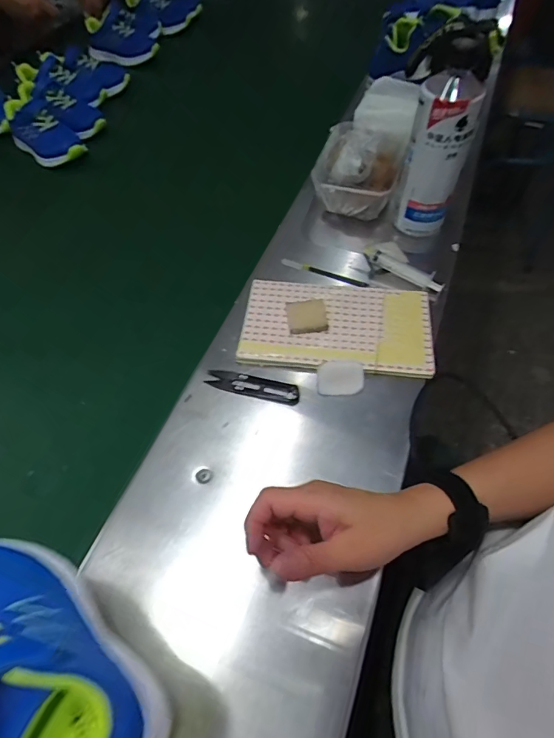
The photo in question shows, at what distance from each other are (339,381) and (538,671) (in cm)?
28.1

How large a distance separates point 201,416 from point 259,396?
0.206 ft

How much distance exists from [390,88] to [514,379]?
0.999m

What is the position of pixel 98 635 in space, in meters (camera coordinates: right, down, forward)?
(-0.105, 0.157, 0.264)

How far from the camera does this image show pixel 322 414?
0.456 meters

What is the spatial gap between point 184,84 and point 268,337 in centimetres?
87.2

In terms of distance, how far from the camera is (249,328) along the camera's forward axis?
1.693ft

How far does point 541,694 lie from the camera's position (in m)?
0.276

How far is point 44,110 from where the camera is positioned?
0.775m

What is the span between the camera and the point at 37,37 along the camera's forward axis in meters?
0.955

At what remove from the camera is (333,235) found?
0.673 meters

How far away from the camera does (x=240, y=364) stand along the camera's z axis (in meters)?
0.493

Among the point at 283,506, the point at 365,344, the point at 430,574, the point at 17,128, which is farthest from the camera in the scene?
the point at 17,128

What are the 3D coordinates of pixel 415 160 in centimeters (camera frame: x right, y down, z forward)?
(16.5, -24.8, 53.3)

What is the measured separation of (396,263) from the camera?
55.8 cm

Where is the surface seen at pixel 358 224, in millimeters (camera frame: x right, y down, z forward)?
(117, -209, 647)

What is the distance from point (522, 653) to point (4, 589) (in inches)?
12.94

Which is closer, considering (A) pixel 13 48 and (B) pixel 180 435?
(B) pixel 180 435

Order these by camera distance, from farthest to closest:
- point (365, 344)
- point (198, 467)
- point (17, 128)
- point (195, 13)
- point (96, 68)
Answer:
1. point (195, 13)
2. point (96, 68)
3. point (17, 128)
4. point (365, 344)
5. point (198, 467)

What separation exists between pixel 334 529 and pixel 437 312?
0.344m

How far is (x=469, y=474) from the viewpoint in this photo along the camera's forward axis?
0.357 meters

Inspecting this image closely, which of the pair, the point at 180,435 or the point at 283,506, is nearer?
the point at 283,506
